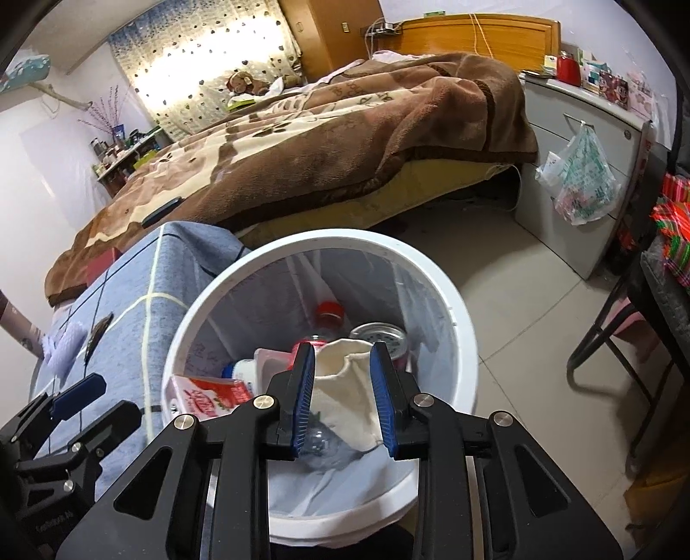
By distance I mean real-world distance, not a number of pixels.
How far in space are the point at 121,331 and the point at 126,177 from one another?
2.391m

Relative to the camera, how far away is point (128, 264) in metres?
0.350

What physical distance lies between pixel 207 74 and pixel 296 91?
1.145 metres

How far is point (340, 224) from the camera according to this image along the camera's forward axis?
1.977ft

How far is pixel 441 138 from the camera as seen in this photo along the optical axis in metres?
0.545

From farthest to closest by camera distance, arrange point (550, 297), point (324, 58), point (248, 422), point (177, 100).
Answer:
point (177, 100) → point (324, 58) → point (550, 297) → point (248, 422)

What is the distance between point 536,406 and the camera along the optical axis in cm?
44.8

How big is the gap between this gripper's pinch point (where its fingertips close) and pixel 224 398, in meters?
0.104

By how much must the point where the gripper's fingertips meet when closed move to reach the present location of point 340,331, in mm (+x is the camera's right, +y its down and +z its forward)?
(1, 9, 135)

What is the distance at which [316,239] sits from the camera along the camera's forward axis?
0.233 metres

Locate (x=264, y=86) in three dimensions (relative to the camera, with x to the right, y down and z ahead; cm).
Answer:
(-64.6, -174.2, 176.9)

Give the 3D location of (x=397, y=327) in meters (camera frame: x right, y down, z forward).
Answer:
(0.057, 0.040, 0.248)

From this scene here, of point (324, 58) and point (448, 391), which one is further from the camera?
point (324, 58)

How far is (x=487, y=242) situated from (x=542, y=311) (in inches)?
12.21

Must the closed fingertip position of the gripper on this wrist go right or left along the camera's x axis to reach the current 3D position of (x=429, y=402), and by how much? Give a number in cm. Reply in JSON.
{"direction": "right", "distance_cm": 2.7}

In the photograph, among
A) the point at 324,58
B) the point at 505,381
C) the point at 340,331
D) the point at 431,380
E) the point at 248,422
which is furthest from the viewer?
the point at 324,58

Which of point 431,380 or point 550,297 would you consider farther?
point 550,297

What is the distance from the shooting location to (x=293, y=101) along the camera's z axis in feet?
2.963

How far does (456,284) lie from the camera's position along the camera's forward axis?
2.391 feet

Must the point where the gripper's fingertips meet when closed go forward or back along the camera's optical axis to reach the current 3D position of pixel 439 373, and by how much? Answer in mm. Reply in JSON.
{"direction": "forward", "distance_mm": 39}

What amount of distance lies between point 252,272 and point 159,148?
2.253 meters

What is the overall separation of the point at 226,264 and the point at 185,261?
10.0 centimetres

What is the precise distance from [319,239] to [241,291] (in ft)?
0.295

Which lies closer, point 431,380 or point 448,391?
point 448,391

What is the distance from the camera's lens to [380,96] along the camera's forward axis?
0.670 meters

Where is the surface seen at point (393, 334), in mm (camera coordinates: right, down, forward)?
(49, 42, 227)

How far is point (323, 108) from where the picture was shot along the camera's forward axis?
77.8 cm
